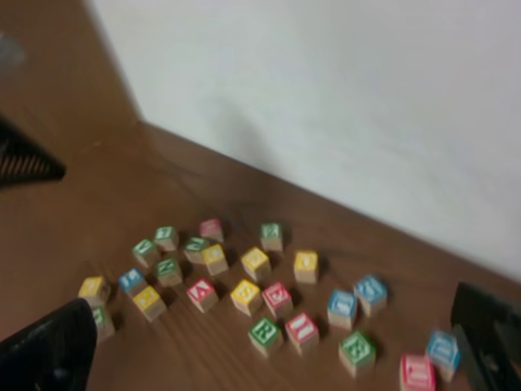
Question: Determine the axial distance between the fingertips and the cube at column 343, row 300. Roughly is fine. Don't use digits.
Answer: twenty-seven centimetres

Question: distance from fingertips to the yellow block at column 246, row 291? Roughly is fine. Don't use digits.
Answer: forty centimetres

Question: lateral offset of the cube at column 343, row 300 from the gripper fingers? Roughly is fine. Don't use digits.
Answer: right ten centimetres

